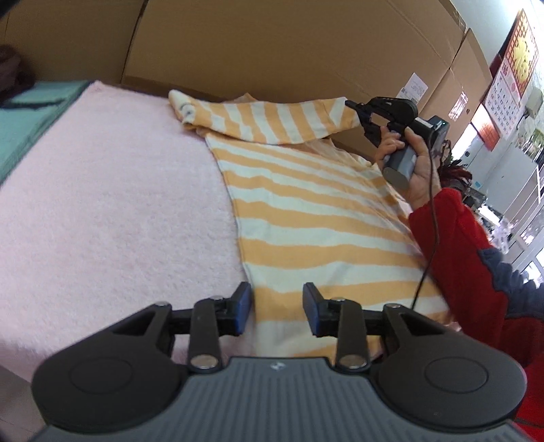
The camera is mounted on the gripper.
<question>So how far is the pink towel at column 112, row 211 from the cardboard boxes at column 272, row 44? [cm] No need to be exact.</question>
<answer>39cm.</answer>
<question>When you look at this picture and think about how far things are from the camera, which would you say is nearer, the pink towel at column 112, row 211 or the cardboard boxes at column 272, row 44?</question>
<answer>The pink towel.</answer>
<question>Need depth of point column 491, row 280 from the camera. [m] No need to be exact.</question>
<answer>0.22m.</answer>
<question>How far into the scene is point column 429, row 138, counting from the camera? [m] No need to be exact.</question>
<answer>0.30m.</answer>
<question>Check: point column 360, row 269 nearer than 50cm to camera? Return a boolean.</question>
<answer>True</answer>
